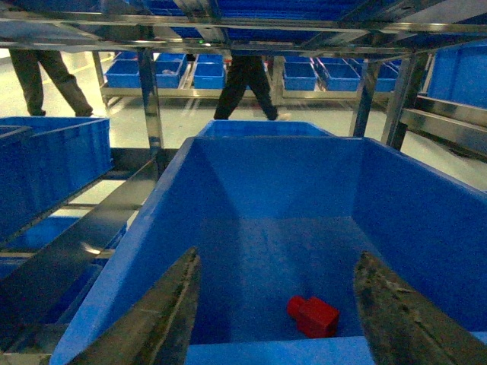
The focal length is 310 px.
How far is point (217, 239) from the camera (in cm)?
54.9
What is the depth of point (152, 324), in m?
0.07
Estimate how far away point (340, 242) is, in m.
0.54
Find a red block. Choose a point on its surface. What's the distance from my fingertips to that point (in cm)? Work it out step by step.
Where the fingertips would meet: at (273, 258), depth ≈ 10.1 cm
Red block: at (313, 316), depth ≈ 34.0 cm
Ahead = object depth - fingertip depth = 34.0 - 10.1 = 23.9 cm
Right of the fingertips ≈ 6.7 cm
Down from the fingertips ≈ 12.0 cm
Straight-line distance = √(ahead² + right² + down²) = √(23.9² + 6.7² + 12.0²) = 27.6 cm
